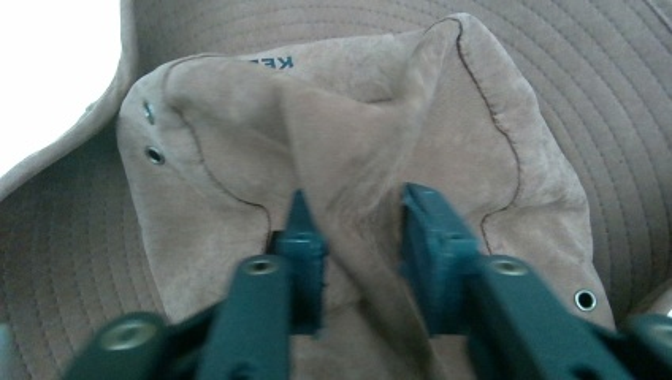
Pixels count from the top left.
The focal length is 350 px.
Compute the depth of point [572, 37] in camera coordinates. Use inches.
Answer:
7 inches
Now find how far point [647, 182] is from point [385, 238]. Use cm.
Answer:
14 centimeters
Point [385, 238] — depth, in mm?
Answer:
119 millimeters
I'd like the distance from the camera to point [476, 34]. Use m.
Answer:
0.14 meters
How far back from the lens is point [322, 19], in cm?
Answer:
20 centimeters
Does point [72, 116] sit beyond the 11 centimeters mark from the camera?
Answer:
yep
